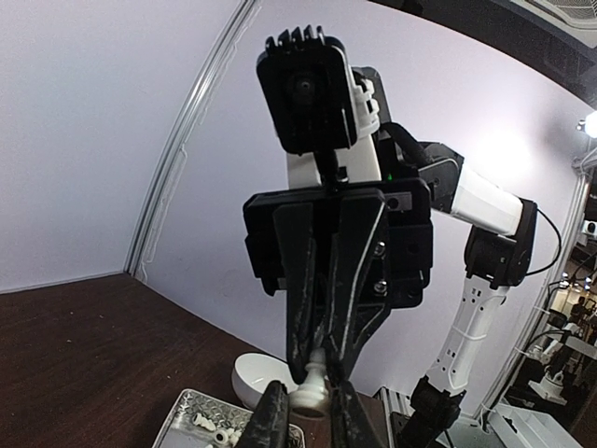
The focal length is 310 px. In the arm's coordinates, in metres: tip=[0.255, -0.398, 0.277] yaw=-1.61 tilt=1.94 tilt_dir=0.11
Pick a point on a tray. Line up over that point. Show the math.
Tray: pixel (179, 433)
Where the gripper would land: (310, 395)
Gap right in the image ≈ -0.078 m
Gap up in the image ≈ 0.221 m (measured parallel to the ground, though from here the point appears below the landing spot)
Image right, in the arm's axes = (cos(yaw), sin(yaw)) = (cos(-1.61), sin(-1.61)) = (-0.039, -0.999)
Image up, in the arm's axes = (-sin(yaw), cos(yaw)) = (0.999, -0.039)
Move = gap right × image right + gap up × image up = -0.078 × (-0.039, -0.999) + 0.221 × (0.999, -0.039) = (0.224, 0.069) m
New position = tip + move = (0.255, -0.398) + (0.224, 0.069) = (0.479, -0.329) m
Length of the move = √(0.224² + 0.069²) = 0.234 m
Lined up to begin with (within 0.02 m)? 0.234 ≥ 0.02, so no
